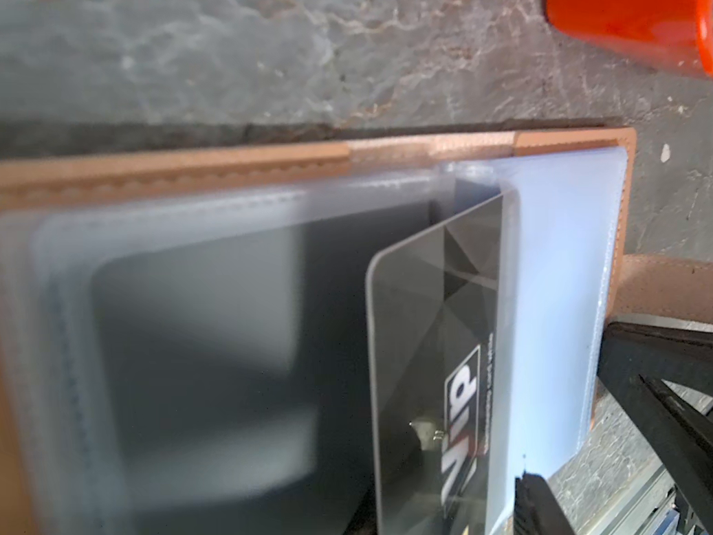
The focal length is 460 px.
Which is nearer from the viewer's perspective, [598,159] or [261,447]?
[261,447]

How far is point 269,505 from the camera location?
0.284 ft

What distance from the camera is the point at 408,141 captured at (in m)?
0.087

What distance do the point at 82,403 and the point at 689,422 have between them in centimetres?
16.1

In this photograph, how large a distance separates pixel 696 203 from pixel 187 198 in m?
0.209

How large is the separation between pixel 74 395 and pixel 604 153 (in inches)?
4.79

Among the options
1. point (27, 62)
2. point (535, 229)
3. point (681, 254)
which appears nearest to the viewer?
point (27, 62)

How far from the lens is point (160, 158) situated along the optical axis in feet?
0.217

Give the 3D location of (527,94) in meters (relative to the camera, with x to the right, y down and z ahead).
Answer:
(0.041, -0.039, 0.104)

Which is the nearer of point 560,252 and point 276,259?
point 276,259

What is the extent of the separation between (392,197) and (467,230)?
0.015 metres

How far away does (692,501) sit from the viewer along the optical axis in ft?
0.423

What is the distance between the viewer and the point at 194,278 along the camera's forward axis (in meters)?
0.070

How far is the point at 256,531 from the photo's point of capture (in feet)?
0.284

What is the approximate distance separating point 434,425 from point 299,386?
0.029 meters

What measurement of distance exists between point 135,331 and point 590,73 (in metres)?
0.119

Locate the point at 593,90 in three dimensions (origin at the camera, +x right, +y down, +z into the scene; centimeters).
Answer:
(6.7, -4.7, 11.8)

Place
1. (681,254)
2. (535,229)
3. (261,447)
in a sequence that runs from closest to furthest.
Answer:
(261,447), (535,229), (681,254)

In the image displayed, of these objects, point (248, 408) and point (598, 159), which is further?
point (598, 159)

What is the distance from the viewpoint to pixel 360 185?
0.261ft

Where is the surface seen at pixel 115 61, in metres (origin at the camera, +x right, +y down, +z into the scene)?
(-0.029, -0.024, 0.064)

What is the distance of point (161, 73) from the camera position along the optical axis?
0.218 ft

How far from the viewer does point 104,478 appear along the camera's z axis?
0.236 ft
